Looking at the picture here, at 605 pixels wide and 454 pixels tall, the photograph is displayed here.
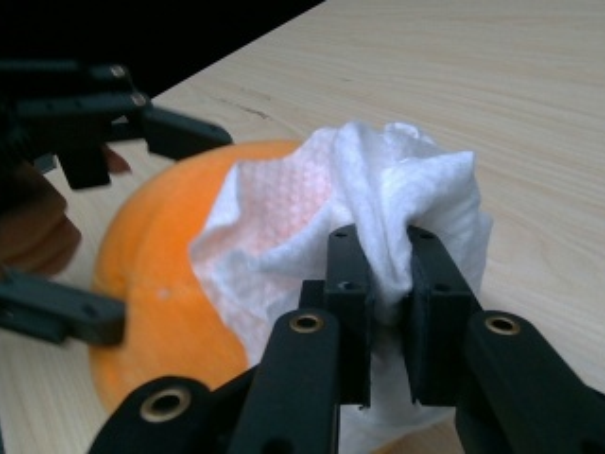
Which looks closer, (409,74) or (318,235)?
(318,235)

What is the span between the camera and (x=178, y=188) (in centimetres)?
13.4

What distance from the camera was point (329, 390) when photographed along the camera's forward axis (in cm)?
5.3

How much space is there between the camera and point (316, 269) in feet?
0.33

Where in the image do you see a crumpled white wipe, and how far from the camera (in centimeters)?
(354, 216), 9.6 centimeters

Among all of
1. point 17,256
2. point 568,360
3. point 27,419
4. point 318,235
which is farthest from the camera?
point 27,419

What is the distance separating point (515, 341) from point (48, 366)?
0.26m

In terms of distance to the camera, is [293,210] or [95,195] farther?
[95,195]

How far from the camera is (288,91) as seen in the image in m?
0.41

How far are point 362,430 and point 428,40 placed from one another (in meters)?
0.40

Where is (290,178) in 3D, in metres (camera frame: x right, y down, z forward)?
(-0.003, -0.014, 0.120)

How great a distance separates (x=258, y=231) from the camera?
0.360 ft

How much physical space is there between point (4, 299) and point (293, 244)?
9.1cm

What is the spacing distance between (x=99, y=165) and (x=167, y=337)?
11.5 centimetres

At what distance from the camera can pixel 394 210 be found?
0.314ft

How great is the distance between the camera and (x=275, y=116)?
0.38 m

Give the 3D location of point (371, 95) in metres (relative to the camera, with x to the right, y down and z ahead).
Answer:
(0.060, -0.114, 0.351)

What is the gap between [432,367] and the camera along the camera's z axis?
2.88 inches
